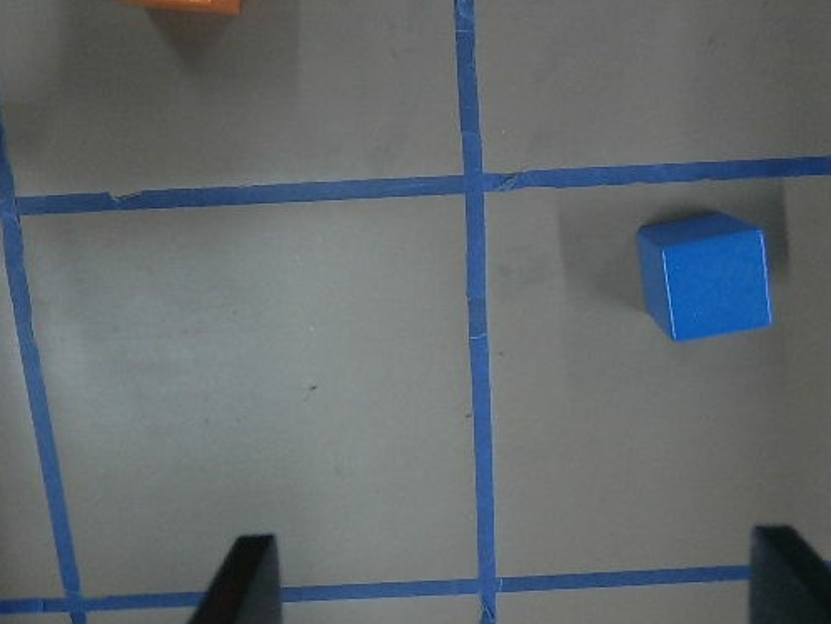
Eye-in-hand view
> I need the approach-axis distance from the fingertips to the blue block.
0.210 meters
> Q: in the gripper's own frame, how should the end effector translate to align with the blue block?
right 0.106 meters, up 0.043 meters
